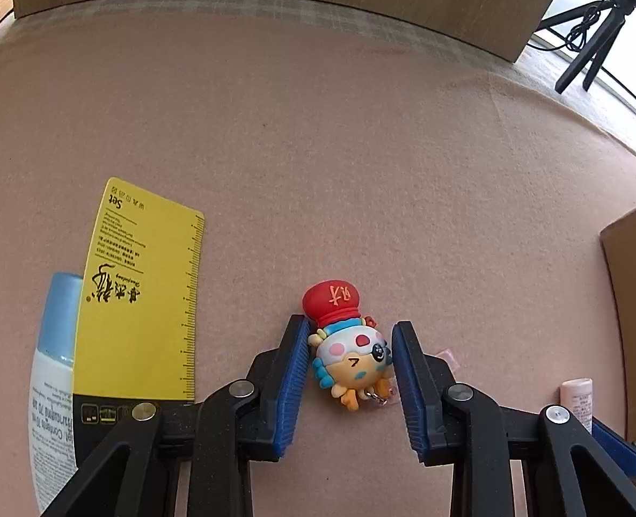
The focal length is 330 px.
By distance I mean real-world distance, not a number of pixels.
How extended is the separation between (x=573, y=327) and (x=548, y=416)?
144 mm

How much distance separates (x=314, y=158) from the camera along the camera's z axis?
0.157 meters

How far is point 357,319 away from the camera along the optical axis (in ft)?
0.380

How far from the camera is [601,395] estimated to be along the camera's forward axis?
0.147 metres

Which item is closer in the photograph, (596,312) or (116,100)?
(116,100)

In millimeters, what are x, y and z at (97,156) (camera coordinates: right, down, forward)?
(-110, -48, 131)

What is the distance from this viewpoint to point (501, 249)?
0.165m

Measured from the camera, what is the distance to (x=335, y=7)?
0.731ft

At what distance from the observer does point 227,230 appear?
0.443 feet

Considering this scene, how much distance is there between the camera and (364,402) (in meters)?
0.123

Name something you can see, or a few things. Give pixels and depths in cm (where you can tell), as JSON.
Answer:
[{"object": "yellow ruler card", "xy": [140, 293], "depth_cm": 9.6}, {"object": "cartoon keychain toy", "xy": [349, 351], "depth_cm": 10.7}, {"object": "white-and-blue tube", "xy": [51, 384]}]

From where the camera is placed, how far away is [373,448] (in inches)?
4.58

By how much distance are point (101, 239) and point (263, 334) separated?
6.9 cm

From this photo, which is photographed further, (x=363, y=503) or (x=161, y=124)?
(x=161, y=124)

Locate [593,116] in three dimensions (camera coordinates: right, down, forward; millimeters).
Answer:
(369, -189, 299)

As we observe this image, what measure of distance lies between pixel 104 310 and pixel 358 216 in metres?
0.113

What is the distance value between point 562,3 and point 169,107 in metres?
0.520

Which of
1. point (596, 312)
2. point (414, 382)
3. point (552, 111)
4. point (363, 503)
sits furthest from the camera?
point (552, 111)
